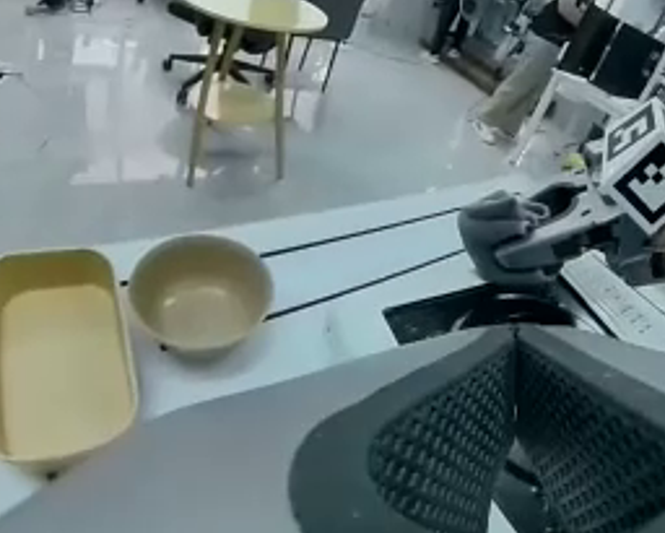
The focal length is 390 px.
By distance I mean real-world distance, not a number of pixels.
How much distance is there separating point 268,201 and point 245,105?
1.485ft

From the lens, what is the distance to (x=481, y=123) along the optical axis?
2.939m

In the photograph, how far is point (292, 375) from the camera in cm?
37.3

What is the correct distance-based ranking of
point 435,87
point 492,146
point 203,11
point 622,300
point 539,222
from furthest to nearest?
point 435,87 → point 492,146 → point 203,11 → point 622,300 → point 539,222

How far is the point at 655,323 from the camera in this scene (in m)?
0.360

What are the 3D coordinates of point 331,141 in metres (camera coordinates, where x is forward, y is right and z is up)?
(2.281, -0.034, 0.702)

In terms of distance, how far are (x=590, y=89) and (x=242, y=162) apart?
2217 mm

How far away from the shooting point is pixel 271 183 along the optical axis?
6.284ft

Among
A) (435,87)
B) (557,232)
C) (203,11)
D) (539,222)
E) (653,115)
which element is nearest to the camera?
(653,115)

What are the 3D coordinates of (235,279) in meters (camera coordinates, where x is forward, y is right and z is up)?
(0.405, -0.091, -0.013)

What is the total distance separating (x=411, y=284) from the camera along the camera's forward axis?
1.145 ft

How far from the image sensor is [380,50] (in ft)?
12.099

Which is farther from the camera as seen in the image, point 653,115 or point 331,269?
point 331,269

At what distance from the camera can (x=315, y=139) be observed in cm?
226.7

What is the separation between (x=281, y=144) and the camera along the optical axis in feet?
5.904

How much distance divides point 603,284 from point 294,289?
346mm

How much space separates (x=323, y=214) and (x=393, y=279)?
0.128 metres

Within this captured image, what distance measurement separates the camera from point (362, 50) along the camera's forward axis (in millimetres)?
3547

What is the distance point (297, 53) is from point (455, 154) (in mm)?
1504

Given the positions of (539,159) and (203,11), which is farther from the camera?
(539,159)

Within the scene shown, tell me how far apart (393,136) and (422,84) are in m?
1.233

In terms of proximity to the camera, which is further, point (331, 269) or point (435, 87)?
point (435, 87)

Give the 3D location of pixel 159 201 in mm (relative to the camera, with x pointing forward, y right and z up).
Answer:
(1680, -702, 226)
